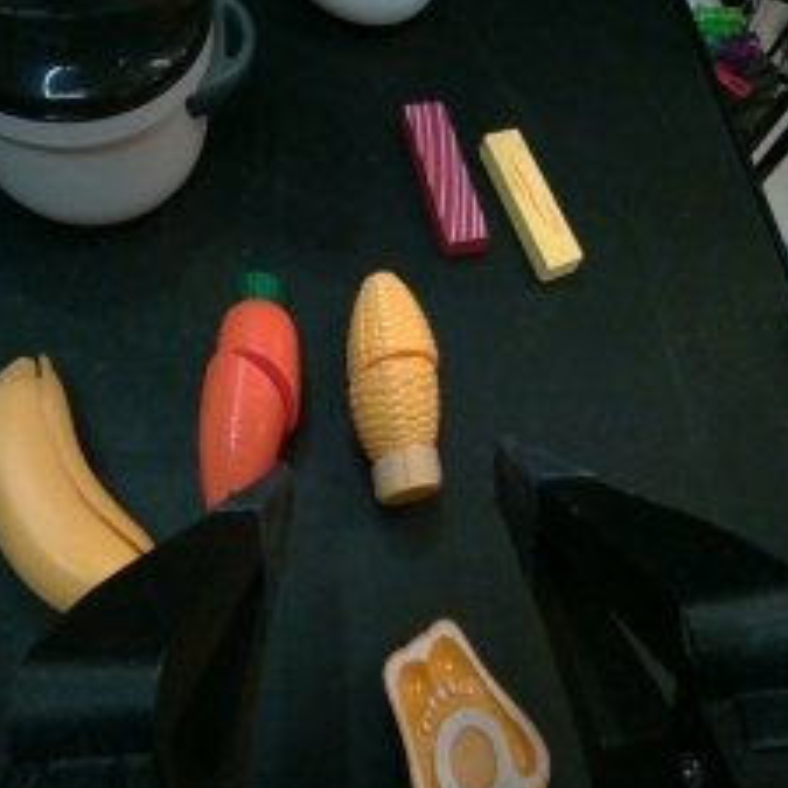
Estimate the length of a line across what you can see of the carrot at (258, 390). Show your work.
Real size ≈ 3.7 cm
Opposite edges: (204, 390), (299, 390)
Apparent size = 299 - 204 = 95 px
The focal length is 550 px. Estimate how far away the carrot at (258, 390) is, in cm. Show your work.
Depth = focal length * real size / apparent size = 550 * 3.7 / 95 = 21.4 cm
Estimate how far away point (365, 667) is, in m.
0.218
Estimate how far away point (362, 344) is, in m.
0.238
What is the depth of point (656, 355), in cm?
30.6
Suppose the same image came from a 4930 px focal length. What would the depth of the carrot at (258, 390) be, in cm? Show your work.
Depth = focal length * real size / apparent size = 4930 * 3.7 / 95 = 192.0 cm
